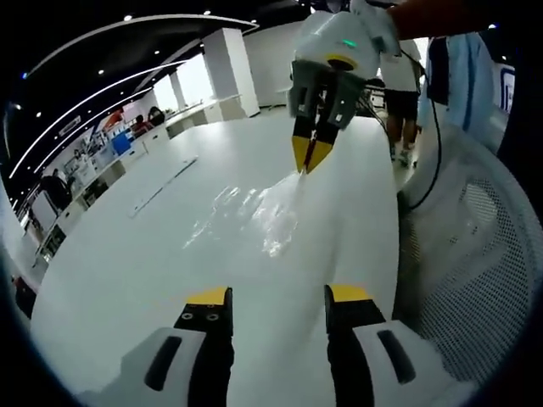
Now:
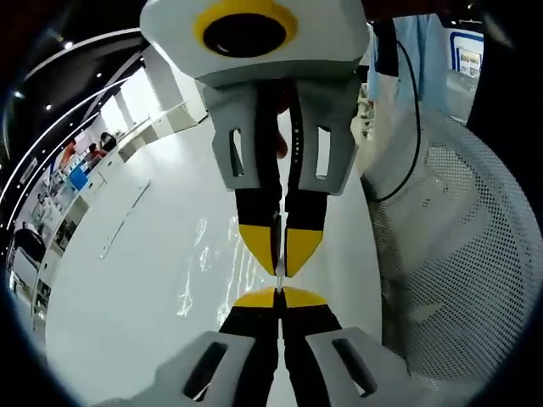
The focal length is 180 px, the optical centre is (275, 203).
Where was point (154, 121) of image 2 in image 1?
[206, 107]
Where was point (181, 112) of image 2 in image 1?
[235, 103]
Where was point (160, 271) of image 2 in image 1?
[187, 236]
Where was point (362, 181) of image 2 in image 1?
[397, 195]
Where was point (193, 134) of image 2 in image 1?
[244, 124]
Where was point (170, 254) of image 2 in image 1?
[202, 223]
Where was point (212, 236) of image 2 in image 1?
[246, 215]
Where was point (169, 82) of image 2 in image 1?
[226, 73]
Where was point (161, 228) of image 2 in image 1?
[198, 199]
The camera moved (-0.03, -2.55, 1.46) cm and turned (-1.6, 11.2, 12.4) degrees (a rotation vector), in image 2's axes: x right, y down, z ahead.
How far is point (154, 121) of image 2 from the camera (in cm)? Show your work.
Same point in image 1: (206, 107)
Lens distortion: too large to triangulate
Depth by eye: about 245.1 cm
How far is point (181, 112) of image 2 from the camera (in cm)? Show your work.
Same point in image 1: (235, 103)
Lens distortion: too large to triangulate
Depth by eye: about 315.7 cm
